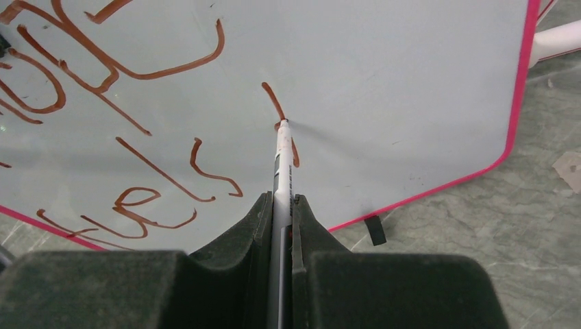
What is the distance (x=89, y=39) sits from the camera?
0.430ft

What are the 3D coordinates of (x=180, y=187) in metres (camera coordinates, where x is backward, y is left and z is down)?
(-0.212, 0.082, 0.017)

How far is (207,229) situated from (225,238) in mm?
179

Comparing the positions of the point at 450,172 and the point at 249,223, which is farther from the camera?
the point at 450,172

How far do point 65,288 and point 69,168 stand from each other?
7.41 inches

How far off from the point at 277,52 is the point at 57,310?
140mm

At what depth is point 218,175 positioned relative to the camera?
8.25 inches

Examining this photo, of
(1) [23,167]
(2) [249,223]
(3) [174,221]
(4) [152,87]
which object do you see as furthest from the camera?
(3) [174,221]

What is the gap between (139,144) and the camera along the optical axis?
0.18 metres

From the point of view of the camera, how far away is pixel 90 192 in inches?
7.87

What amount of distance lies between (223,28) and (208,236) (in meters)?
0.18

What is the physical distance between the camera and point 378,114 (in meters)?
0.19

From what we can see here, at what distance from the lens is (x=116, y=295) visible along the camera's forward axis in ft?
0.10

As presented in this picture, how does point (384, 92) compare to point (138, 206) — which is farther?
point (138, 206)

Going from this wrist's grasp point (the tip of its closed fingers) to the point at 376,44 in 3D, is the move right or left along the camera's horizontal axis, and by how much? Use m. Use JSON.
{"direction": "right", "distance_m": 0.048}

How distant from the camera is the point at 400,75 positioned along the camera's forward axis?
172 millimetres

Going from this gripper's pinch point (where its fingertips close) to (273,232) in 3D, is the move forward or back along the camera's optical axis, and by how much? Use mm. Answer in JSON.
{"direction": "back", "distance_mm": 32}

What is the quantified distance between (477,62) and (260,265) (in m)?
0.17

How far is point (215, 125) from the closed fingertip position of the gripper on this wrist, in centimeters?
6.5

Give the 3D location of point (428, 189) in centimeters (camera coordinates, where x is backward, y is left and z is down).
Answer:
(-26.7, -12.0, 2.4)

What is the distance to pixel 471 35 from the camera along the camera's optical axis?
16.0 cm

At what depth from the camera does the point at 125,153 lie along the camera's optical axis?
7.12 inches

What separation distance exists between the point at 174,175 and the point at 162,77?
0.246ft

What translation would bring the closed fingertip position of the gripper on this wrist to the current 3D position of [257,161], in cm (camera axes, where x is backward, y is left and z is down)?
(-5.6, 2.0, -2.0)

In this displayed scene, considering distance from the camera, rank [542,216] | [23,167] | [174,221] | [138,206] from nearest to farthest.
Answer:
[23,167], [138,206], [174,221], [542,216]

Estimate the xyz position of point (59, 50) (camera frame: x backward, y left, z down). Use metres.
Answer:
(-0.132, 0.106, -0.051)

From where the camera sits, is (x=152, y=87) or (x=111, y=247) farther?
(x=111, y=247)
